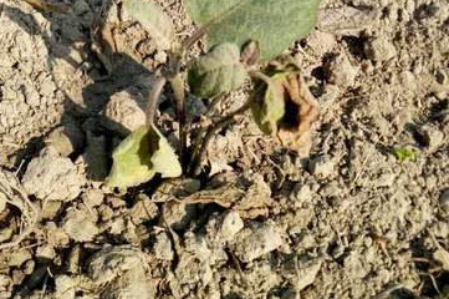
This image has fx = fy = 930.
The dried curled leaf at (x=286, y=106) width (meters)? Answer: 0.028 metres
What would a ruler say the dried curled leaf at (x=286, y=106) is, lengthwise (meters)? Answer: 0.042 metres
How far apart are the plant stem at (x=180, y=112) and the dried curled leaf at (x=286, y=106) in real space, point to point (meters)? Answer: 0.065 metres
